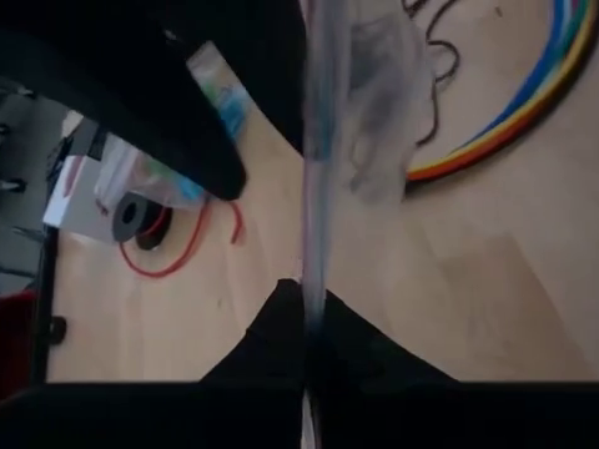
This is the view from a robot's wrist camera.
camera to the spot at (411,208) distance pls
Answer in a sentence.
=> The spot at (411,208) lies at roughly 281 millimetres from the camera.
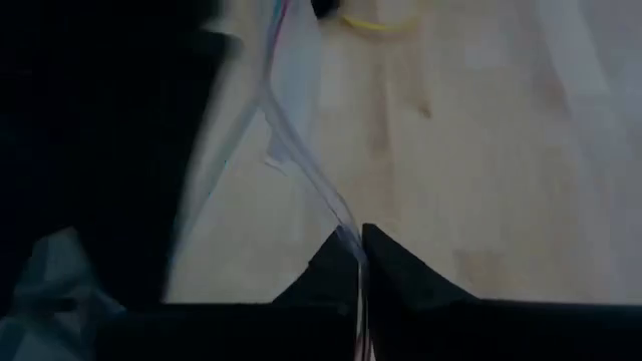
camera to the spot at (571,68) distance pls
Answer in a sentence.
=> The spot at (571,68) lies at roughly 324 millimetres from the camera.
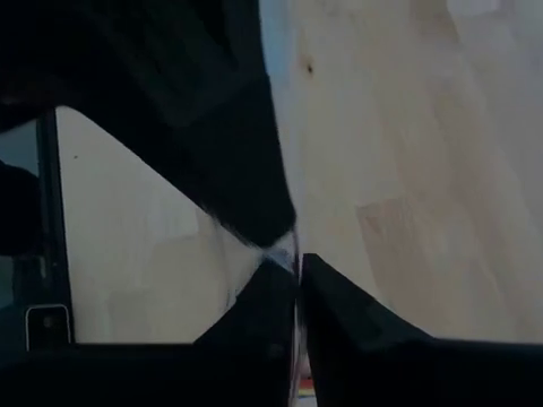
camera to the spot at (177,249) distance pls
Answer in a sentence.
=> The spot at (177,249) lies at roughly 303 millimetres from the camera.
